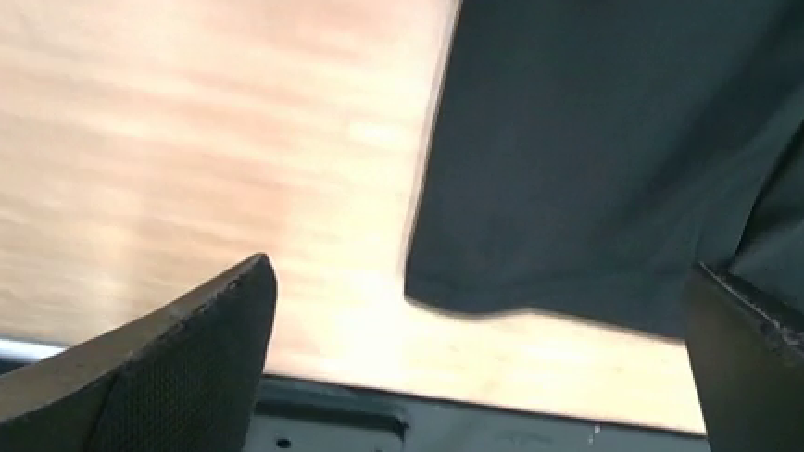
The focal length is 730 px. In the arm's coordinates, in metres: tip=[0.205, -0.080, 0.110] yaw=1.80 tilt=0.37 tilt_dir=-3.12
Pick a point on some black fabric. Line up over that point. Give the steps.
Black fabric: pixel (771, 41)
Spot straight below the gripper: (461, 90)
Error right in the picture ≈ 0.100 m
Error up in the picture ≈ 0.015 m
Picture right, in the arm's axes = (cos(yaw), sin(yaw)) = (cos(1.80), sin(1.80)) = (-0.227, 0.974)
Picture up, in the arm's axes = (-sin(yaw), cos(yaw)) = (-0.974, -0.227)
Move = error right * picture right + error up * picture up = 0.100 * (-0.227, 0.974) + 0.015 * (-0.974, -0.227) = (-0.037, 0.094) m
Target = tip + move = (0.205, -0.080) + (-0.037, 0.094) = (0.168, 0.014) m
Distance to move = sqrt((-0.037)^2 + 0.094^2) = 0.101 m
Lined up before moving (within 0.02 m)? 0.101 >= 0.02, so no
